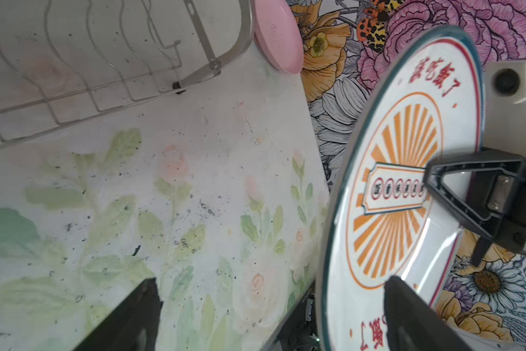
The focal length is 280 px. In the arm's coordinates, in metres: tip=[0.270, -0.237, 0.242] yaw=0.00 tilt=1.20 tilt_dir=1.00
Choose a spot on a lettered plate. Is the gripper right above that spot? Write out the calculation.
Lettered plate: at (391, 234)
Where the gripper would land: (30, 286)
Gap right in the picture: about 0.108 m
Gap up in the picture: about 0.027 m
Picture right, in the arm's axes = (cos(yaw), sin(yaw)) = (cos(0.00), sin(0.00)) = (1.000, 0.000)
Picture up, in the arm's axes = (-sin(yaw), cos(yaw)) = (0.000, 1.000)
Move = gap right * picture right + gap up * picture up = 0.108 * (1.000, 0.000) + 0.027 * (0.000, 1.000) = (0.108, 0.027) m
Target = tip + move = (0.270, -0.237) + (0.108, 0.027) = (0.378, -0.210) m
Length of the move = sqrt(0.108^2 + 0.027^2) = 0.111 m
Lined up (within 0.02 m)? 0.111 >= 0.02, so no
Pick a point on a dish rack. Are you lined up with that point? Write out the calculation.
Dish rack: at (50, 24)
Where the gripper would land: (30, 286)
Gap right in the picture: about -0.049 m (measured in the arm's xy plane; from this camera angle, the point appears right of the landing spot)
Gap up in the picture: about 0.211 m
Picture right, in the arm's axes = (cos(yaw), sin(yaw)) = (cos(0.00), sin(0.00)) = (1.000, 0.000)
Picture up, in the arm's axes = (-sin(yaw), cos(yaw)) = (0.000, 1.000)
Move = gap right * picture right + gap up * picture up = -0.049 * (1.000, 0.000) + 0.211 * (0.000, 1.000) = (-0.049, 0.211) m
Target = tip + move = (0.270, -0.237) + (-0.049, 0.211) = (0.221, -0.026) m
Length of the move = sqrt((-0.049)^2 + 0.211^2) = 0.217 m
Lined up (within 0.02 m)? 0.217 >= 0.02, so no
